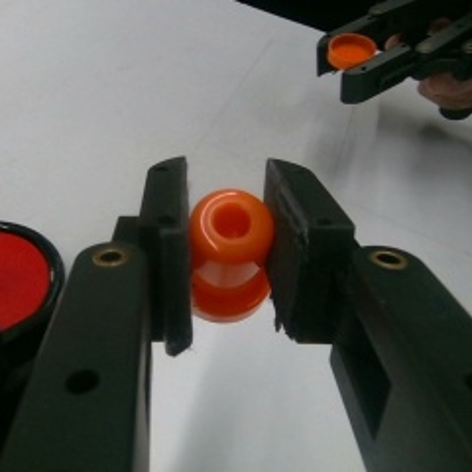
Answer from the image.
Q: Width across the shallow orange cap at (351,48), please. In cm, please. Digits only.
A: 2.7
